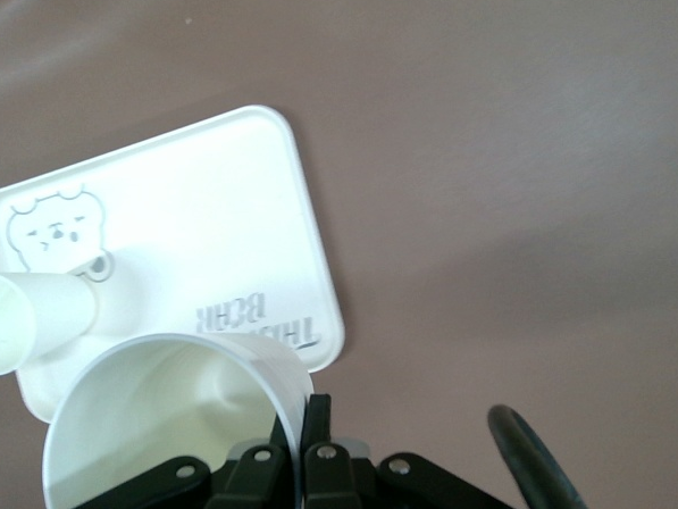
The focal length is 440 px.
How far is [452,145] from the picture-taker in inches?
13.44

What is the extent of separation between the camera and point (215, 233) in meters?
0.37

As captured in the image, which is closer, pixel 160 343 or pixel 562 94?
pixel 160 343

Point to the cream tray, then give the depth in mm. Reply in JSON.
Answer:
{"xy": [218, 210], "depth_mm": 370}

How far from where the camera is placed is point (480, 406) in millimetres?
349

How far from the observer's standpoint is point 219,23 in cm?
36.2

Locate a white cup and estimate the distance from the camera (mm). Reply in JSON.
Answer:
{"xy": [159, 415], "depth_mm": 183}

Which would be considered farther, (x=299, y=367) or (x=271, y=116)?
(x=271, y=116)

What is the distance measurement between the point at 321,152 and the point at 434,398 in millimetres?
218

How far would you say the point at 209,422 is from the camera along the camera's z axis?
200 millimetres

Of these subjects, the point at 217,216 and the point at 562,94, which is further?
the point at 217,216

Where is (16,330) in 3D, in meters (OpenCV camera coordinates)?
(-0.262, 0.061, 0.349)

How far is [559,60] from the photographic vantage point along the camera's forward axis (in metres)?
0.33

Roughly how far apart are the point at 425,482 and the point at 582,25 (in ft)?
1.15

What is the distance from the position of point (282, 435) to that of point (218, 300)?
260mm

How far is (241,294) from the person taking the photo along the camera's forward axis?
14.63 inches

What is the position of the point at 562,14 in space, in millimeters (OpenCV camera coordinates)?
(164, -177, 324)

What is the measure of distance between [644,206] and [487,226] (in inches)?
4.40

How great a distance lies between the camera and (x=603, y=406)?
13.18 inches
